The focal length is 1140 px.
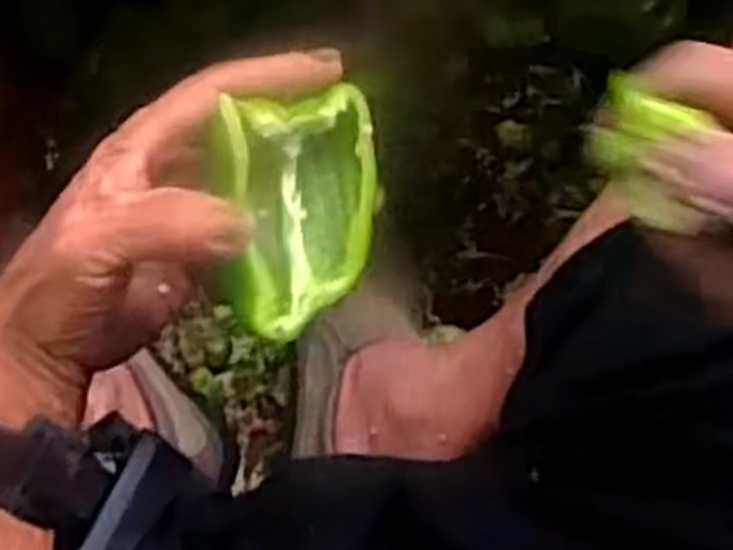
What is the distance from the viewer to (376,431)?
0.710m

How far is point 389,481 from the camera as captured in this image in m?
0.548

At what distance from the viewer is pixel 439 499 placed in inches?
21.18

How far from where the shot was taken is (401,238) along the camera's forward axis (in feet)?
2.760

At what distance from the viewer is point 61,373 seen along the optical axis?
426 mm

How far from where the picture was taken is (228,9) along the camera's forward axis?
2.559 feet

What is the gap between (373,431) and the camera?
0.711 metres
